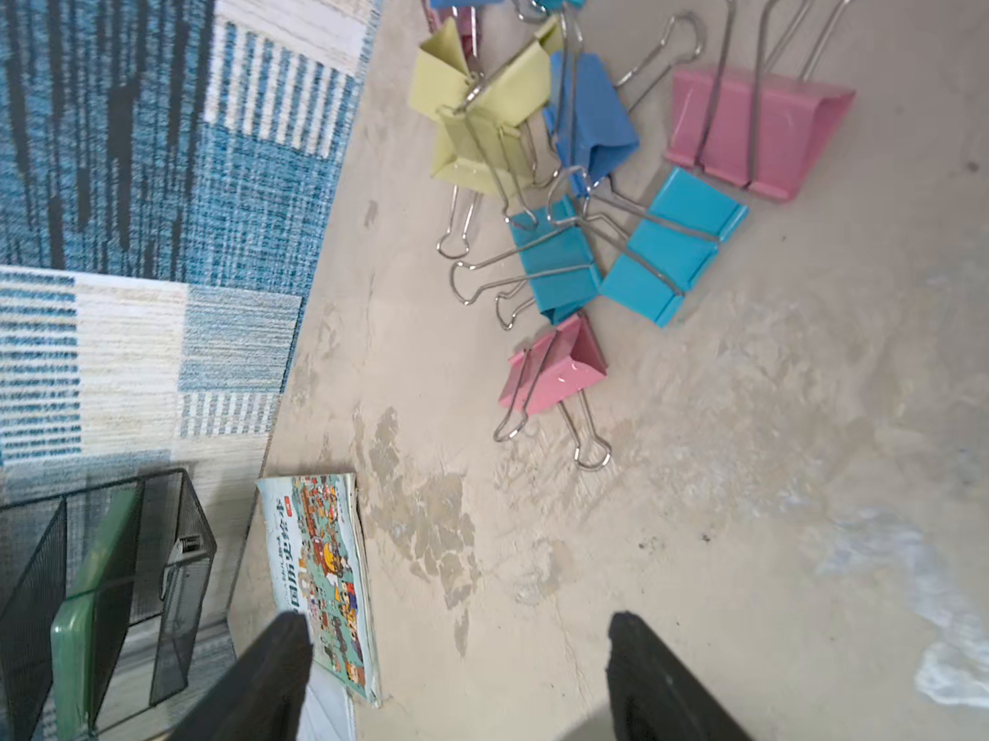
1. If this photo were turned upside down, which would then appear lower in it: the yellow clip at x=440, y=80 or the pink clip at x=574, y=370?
the yellow clip
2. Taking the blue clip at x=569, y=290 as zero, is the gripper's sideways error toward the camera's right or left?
left
